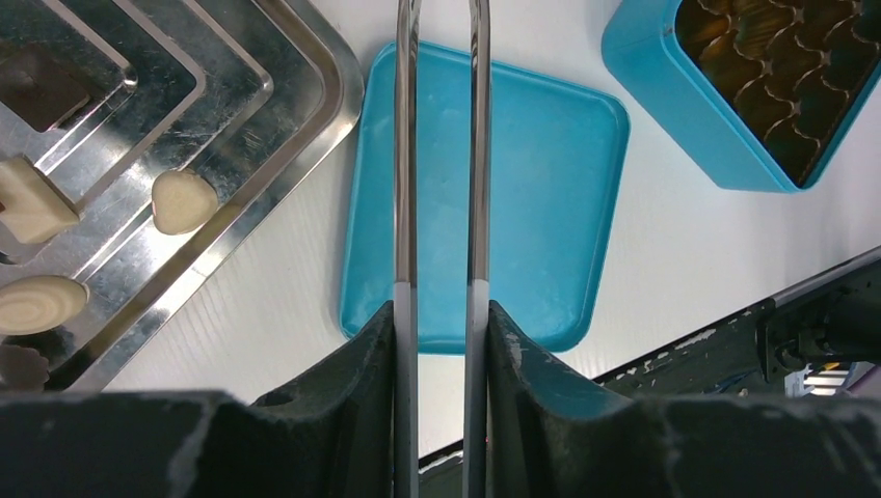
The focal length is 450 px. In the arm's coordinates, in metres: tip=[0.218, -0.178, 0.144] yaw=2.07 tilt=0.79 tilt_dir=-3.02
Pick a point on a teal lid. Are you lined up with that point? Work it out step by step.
Teal lid: at (521, 187)
Going straight down, the gripper lands at: (367, 248)
Offset right in the image ≈ 0.104 m
Offset up in the image ≈ 0.036 m
Image right, in the arm's axes = (cos(yaw), sin(yaw)) = (cos(2.07), sin(2.07)) = (-0.479, 0.878)
Image up, in the arm's axes = (-sin(yaw), cos(yaw)) = (-0.878, -0.479)
Move = offset right · image right + offset up · image up = 0.104 · (-0.479, 0.878) + 0.036 · (-0.878, -0.479) = (-0.081, 0.074) m
Goal = tip + move = (0.218, -0.178) + (-0.081, 0.074) = (0.137, -0.104) m
Distance to move = √((-0.081)² + 0.074²) = 0.110 m
Lined up (within 0.02 m)? 0.110 ≥ 0.02, so no
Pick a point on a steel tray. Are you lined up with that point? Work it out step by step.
Steel tray: at (260, 93)
Going straight down, the gripper lands at: (367, 248)
Offset right in the image ≈ -0.056 m
Offset up in the image ≈ 0.086 m
Image right, in the arm's axes = (cos(yaw), sin(yaw)) = (cos(2.07), sin(2.07)) = (-0.479, 0.878)
Image up, in the arm's axes = (-sin(yaw), cos(yaw)) = (-0.878, -0.479)
Move = offset right · image right + offset up · image up = -0.056 · (-0.479, 0.878) + 0.086 · (-0.878, -0.479) = (-0.049, -0.090) m
Goal = tip + move = (0.218, -0.178) + (-0.049, -0.090) = (0.169, -0.268) m
Distance to move = √((-0.049)² + (-0.090)²) = 0.102 m
Lined up (within 0.02 m)? 0.102 ≥ 0.02, so no
